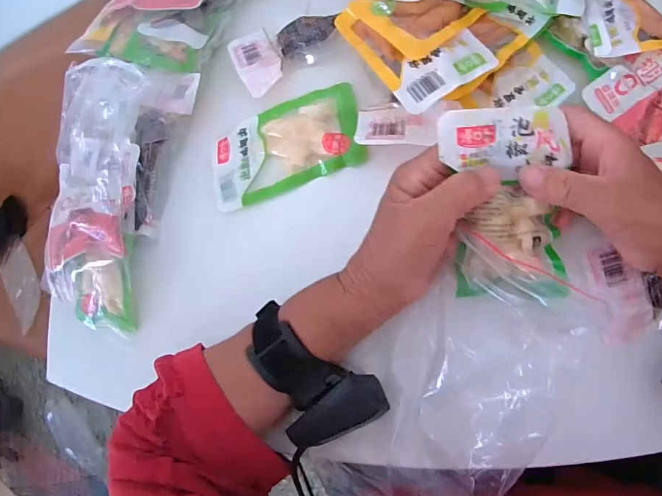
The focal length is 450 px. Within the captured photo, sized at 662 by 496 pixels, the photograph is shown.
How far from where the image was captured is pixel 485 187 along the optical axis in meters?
0.238

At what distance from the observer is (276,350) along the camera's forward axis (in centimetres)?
27.6

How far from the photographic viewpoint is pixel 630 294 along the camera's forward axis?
250mm

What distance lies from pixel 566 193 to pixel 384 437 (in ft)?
0.627

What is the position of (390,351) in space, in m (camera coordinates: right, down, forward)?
(0.039, 0.072, 0.305)

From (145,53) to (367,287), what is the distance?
1.116 ft

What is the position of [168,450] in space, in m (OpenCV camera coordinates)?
(-0.114, 0.133, 0.261)

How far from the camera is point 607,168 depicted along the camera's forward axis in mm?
214

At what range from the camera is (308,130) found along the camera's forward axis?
36.0 cm

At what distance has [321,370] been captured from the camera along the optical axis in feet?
0.912

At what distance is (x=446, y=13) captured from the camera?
308 millimetres

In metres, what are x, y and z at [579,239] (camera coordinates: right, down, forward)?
(0.170, -0.002, 0.276)

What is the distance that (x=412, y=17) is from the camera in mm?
309

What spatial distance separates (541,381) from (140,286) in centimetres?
34.0

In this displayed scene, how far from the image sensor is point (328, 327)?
26.9 centimetres
